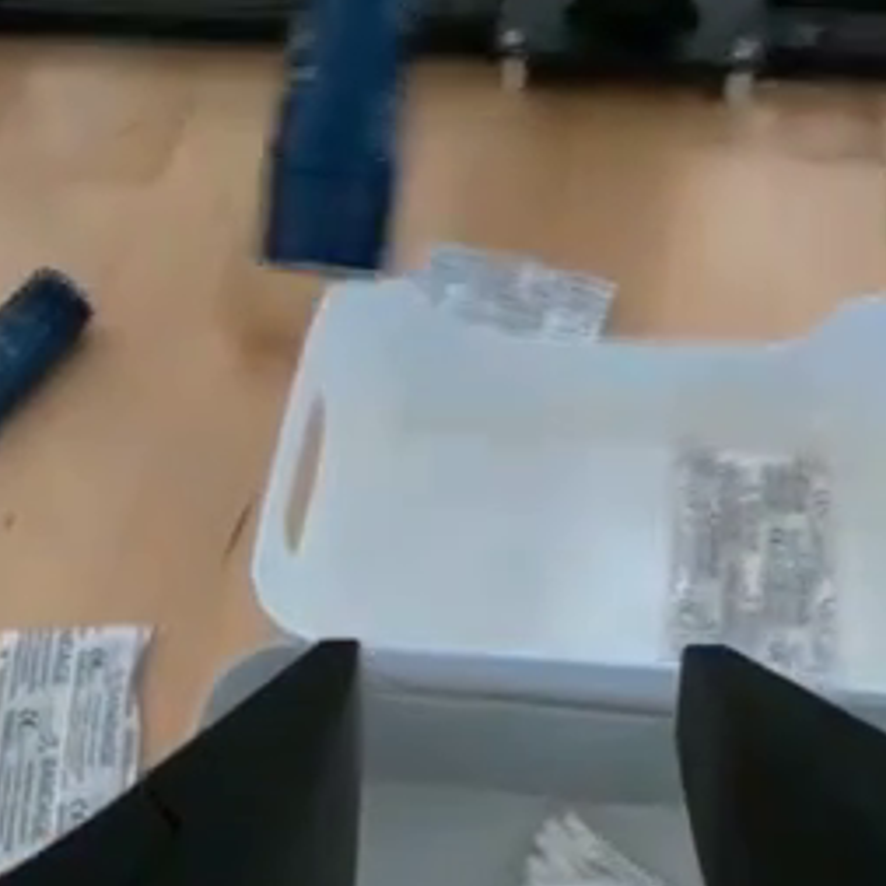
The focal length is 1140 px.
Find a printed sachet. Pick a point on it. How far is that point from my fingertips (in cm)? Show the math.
Where the fingertips would meet: at (534, 698), depth ≈ 10.9 cm
Printed sachet: at (747, 544), depth ≈ 39.3 cm
Ahead = object depth − fingertip depth = 39.3 − 10.9 = 28.4 cm
Right of the fingertips ≈ 10.1 cm
Down from the fingertips ≈ -0.5 cm
Distance = √(ahead² + right² + down²) = √(28.4² + 10.1² + (-0.5)²) = 30.1 cm
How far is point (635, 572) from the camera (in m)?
0.390
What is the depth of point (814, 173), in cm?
50.8
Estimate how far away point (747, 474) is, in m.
0.409
